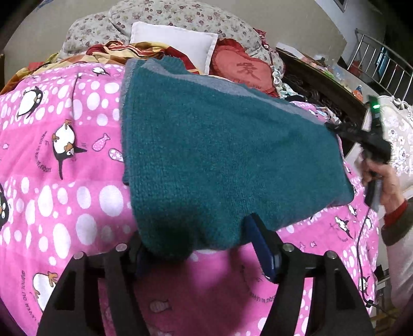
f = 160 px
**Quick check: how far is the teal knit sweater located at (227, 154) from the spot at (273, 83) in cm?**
76.1

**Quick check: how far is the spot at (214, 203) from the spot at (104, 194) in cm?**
7.8

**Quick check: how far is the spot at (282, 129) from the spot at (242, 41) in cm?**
82.7

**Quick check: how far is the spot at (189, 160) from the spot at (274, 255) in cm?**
7.7

